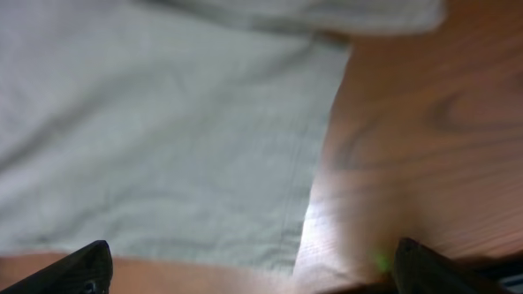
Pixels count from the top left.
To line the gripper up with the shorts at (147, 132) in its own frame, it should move 0.103m left and 0.024m down.
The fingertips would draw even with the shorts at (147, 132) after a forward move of 0.195m.
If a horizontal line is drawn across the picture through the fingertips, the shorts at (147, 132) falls above it.
